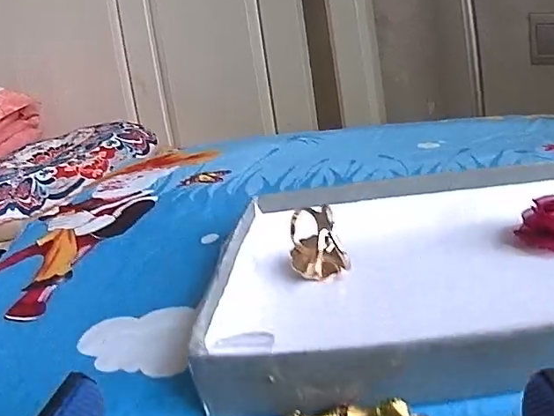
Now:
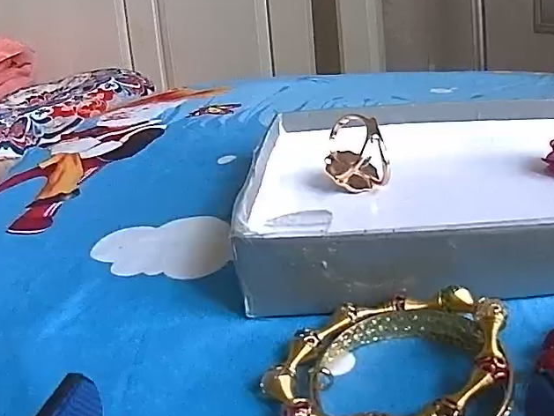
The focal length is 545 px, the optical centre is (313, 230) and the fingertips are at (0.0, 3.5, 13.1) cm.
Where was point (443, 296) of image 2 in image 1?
[382, 408]
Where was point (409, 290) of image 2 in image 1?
[355, 396]
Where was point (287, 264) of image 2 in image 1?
[240, 376]
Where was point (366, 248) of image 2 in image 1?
[308, 363]
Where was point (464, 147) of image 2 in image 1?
[436, 220]
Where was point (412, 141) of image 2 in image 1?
[385, 216]
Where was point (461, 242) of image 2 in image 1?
[404, 353]
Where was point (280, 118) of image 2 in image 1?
[258, 197]
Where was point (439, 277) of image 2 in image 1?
[385, 381]
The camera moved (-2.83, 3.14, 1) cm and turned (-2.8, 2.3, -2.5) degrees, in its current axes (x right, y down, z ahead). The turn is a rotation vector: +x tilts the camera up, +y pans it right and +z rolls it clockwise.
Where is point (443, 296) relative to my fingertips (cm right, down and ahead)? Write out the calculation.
In image 1: (382, 408)
Lens distortion: small
Without the rotation = (382, 408) rotated by (2.8, -2.3, 2.5) degrees = (352, 381)
Shift in x = 352 - 443 = -91 px
Pixels from centre = 352 - 313 = 39 px
Depth = (focal length * move right - pixels from centre * move ahead) / shift = (545 * (-2.83) - 39 * 1) / (-91) = (-1542.35 - 39) / (-91) = -1581.35 / (-91) = 17.4 cm
Right of the camera ~ 4.3 cm
Down from the camera ~ 2.2 cm
Offset = (right, down, depth) - fingertips = (4.3, 2.2, 17.4) - (0.0, 3.5, 13.1) = (4.3, -1.3, 4.3) cm
Is that point where the fingertips would close? no
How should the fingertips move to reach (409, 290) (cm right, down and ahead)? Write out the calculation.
In image 1: (355, 396)
Lens distortion: small
Without the rotation = (355, 396) rotated by (2.8, -2.3, 2.5) degrees = (326, 368)
Shift in x = 326 - 409 = -83 px
Pixels from centre = 326 - 313 = 13 px
Depth = (focal length * move right - pixels from centre * move ahead) / shift = (545 * (-2.83) - 13 * 1) / (-83) = (-1542.35 - 13) / (-83) = -1555.35 / (-83) = 18.7 cm
Right of the camera = (x - centre x) * depth / focal length = (409 - 313) * 18.7 / 545 = 3.3 cm
Down from the camera = (y - centre y) * depth / focal length = (290 - 230) * 18.7 / 545 = 2.1 cm
Offset = (right, down, depth) - fingertips = (3.3, 2.1, 18.7) - (0.0, 3.5, 13.1) = (3.3, -1.4, 5.6) cm
Is that point where the fingertips would close? no
